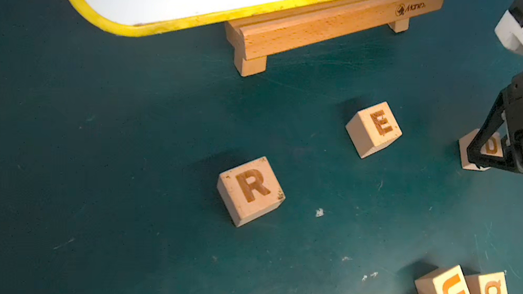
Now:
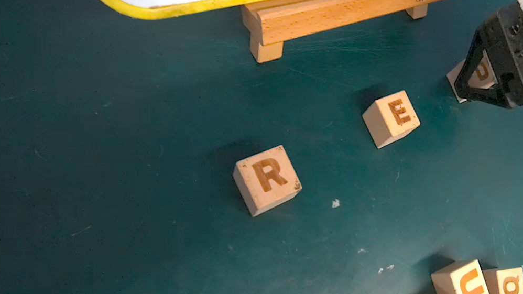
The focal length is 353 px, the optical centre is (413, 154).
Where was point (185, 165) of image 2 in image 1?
[168, 178]
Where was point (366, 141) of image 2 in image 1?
[349, 151]
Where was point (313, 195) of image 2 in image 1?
[297, 204]
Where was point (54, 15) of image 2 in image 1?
[39, 33]
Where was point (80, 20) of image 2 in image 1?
[65, 37]
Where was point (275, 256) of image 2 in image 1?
[259, 265]
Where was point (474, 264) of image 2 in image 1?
[456, 270]
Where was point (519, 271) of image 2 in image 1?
[501, 275]
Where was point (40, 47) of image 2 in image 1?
[23, 64]
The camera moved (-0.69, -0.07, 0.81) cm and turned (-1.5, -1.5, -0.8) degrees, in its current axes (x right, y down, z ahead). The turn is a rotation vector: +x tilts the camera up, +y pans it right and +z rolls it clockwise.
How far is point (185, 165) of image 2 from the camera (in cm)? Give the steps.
In image 1: (168, 178)
Lens distortion: small
Corrected for the turn = (168, 178) rotated by (1.5, 1.5, 0.8) degrees = (182, 165)
Disparity in x = 182 - 185 = -3 px, too small to triangulate
Depth: about 21.8 cm
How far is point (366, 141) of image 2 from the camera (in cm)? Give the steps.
In image 1: (349, 151)
Lens distortion: small
Corrected for the turn = (349, 151) rotated by (1.5, 1.5, 0.8) degrees = (359, 141)
Disparity in x = 359 - 366 = -7 px, too small to triangulate
Depth: about 28.3 cm
